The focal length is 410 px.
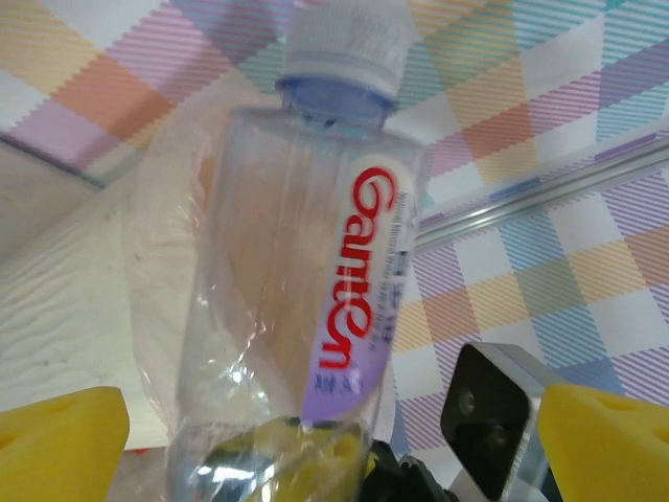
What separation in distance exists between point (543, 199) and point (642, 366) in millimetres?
308

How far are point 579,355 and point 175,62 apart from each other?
70.2cm

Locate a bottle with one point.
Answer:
(273, 272)

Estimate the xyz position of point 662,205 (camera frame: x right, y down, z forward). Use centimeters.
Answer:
(54.3, -7.6, 66.1)

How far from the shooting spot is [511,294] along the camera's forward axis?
0.731 meters

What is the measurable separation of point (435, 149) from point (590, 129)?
241 mm

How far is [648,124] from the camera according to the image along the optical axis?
627 millimetres

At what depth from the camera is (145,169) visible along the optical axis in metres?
0.234

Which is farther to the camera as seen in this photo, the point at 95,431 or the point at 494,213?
the point at 494,213

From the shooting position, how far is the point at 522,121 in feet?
1.873

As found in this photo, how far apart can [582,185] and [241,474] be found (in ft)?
2.520

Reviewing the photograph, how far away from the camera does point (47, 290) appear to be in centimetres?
28.0

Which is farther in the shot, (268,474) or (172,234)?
(172,234)

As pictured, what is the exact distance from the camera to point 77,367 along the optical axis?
0.259 m

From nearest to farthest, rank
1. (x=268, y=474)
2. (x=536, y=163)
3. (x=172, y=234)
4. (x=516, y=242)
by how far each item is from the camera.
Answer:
(x=268, y=474) < (x=172, y=234) < (x=536, y=163) < (x=516, y=242)

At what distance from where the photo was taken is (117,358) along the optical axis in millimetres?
238

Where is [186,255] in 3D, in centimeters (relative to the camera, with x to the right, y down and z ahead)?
(-7.1, 0.2, 20.5)

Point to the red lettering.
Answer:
(361,272)

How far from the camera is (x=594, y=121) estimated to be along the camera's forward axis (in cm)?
59.7
